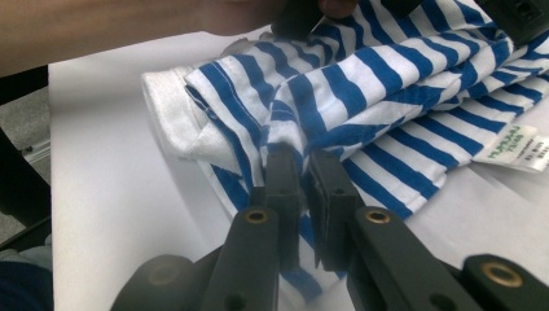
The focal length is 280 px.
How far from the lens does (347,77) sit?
0.423ft

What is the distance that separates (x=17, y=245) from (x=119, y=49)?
33.1 cm

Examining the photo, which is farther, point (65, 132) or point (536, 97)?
point (65, 132)

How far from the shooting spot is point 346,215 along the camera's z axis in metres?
0.08

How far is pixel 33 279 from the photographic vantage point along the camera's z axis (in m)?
0.22

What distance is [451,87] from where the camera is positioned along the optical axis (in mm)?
148

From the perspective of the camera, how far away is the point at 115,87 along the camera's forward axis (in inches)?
8.42

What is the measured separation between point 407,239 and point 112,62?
25.7 centimetres

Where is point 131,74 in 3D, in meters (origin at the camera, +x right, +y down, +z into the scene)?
(-0.112, -0.064, 0.221)

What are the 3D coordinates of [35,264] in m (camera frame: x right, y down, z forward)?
(-0.210, 0.096, 0.247)

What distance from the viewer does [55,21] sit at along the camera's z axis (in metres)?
0.16

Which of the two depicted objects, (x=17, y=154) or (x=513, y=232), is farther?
(x=17, y=154)

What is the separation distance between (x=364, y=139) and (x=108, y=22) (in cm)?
16.0

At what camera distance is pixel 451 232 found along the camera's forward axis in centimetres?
12.5

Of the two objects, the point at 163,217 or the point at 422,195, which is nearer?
the point at 422,195

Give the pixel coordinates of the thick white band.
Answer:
(170, 119)

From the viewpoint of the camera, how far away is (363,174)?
0.14 meters

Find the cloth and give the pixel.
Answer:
(294, 139)

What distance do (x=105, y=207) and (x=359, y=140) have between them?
0.14 m
